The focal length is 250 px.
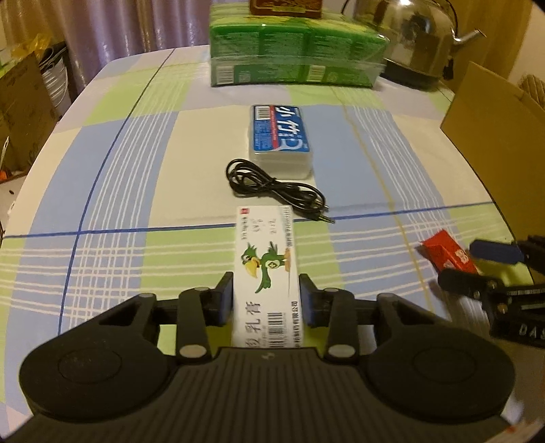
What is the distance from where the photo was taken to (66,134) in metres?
0.261

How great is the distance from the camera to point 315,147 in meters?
0.259

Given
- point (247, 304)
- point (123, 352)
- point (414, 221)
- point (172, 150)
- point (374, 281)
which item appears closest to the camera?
point (123, 352)

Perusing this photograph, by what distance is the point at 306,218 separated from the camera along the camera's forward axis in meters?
0.207

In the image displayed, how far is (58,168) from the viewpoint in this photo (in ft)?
0.741

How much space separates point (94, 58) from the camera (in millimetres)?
923

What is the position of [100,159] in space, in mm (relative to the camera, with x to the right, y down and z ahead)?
(-186, -65, 235)

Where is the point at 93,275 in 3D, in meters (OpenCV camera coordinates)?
(-0.138, 0.045, 0.164)

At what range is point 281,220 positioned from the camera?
17.0 cm

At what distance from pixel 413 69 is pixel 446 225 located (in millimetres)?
340

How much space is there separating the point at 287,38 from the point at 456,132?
0.279 meters

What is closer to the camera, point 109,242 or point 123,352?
point 123,352

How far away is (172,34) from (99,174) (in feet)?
3.939

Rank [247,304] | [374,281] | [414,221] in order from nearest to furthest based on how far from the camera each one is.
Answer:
[247,304] → [374,281] → [414,221]

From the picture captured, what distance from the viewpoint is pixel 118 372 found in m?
0.046

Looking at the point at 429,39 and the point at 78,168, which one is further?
the point at 429,39

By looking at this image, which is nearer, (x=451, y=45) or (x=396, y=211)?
(x=396, y=211)

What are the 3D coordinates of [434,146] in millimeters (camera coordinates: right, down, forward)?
(231, -99, 289)

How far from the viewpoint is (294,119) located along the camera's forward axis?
234mm

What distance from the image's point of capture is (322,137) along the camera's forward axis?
0.270 m

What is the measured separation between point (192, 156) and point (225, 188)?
5.6 centimetres

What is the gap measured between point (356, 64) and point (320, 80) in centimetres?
6.3

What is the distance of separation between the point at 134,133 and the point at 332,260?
0.258 m
